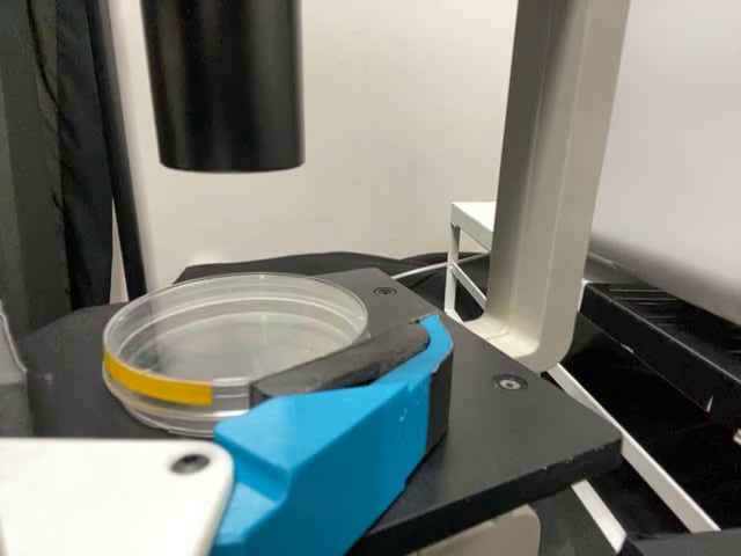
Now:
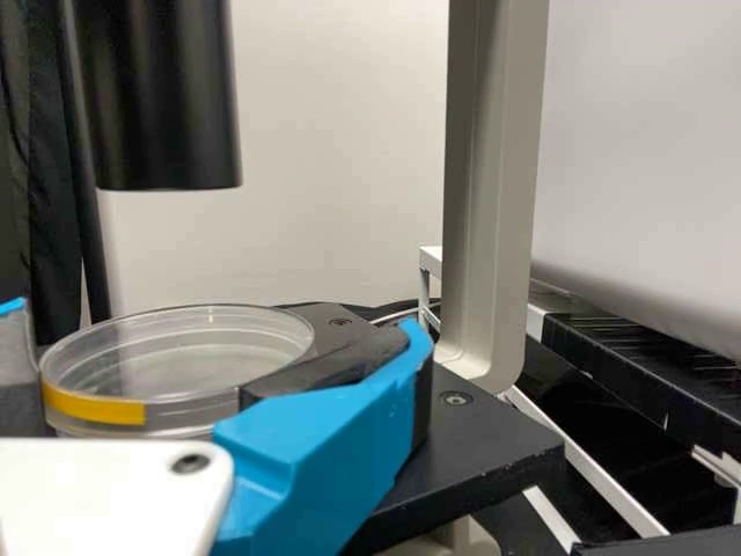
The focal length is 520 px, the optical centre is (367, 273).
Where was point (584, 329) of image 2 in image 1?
[628, 303]
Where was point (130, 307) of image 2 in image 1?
[160, 249]
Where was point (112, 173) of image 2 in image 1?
[178, 149]
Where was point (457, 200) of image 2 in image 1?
[515, 174]
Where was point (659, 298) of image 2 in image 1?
[715, 280]
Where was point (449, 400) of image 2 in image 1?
[503, 383]
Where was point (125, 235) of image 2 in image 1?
[154, 178]
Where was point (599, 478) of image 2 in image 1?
[630, 450]
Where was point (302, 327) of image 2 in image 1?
[353, 303]
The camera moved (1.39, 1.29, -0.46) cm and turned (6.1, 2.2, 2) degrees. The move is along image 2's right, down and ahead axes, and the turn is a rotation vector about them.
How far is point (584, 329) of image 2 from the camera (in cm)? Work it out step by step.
Match in image 1: (628, 303)
Lens distortion: small
With the camera's turn undone = (628, 303) rotated by (-6.1, -2.2, -2) degrees = (608, 349)
Parallax in x = 608 - 584 = 24 px
Pixels from centre = 608 - 367 = 241 px
Depth = (focal length × move right - pixels from centre × move ahead) / parallax = (520 × 1.39 - 241 × (-0.46)) / 24 = (722.8 - (-110.86)) / 24 = 833.66 / 24 = 34.7 cm
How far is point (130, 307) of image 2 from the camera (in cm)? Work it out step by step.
Match in image 1: (160, 249)
Lens distortion: small
With the camera's turn undone = (160, 249) rotated by (-6.1, -2.2, -2) degrees = (136, 312)
Parallax in x = 136 - 130 = 6 px, too small to triangulate
Depth by eye ≈ 108.6 cm
